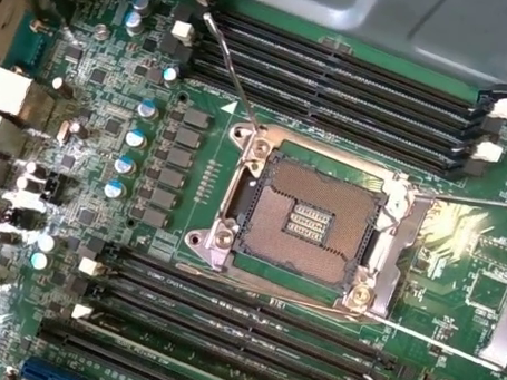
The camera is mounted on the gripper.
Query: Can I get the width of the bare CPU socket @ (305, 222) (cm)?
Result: Something like 6cm.
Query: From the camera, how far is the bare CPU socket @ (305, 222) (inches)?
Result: The bare CPU socket @ (305, 222) sits about 8in away.
